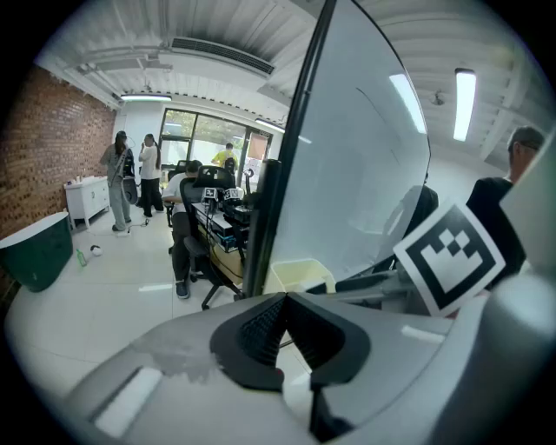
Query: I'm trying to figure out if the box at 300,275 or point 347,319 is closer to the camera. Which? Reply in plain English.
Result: Point 347,319 is closer.
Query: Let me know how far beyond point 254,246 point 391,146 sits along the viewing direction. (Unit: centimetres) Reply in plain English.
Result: Depth difference is 7.0 cm.
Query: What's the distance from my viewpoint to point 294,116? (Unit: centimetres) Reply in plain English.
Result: Roughly 14.3 cm from the viewpoint.
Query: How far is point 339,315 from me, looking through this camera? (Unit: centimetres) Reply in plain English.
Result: That's 6.1 cm.
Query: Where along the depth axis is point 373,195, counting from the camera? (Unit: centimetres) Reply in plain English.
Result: 31.0 cm.
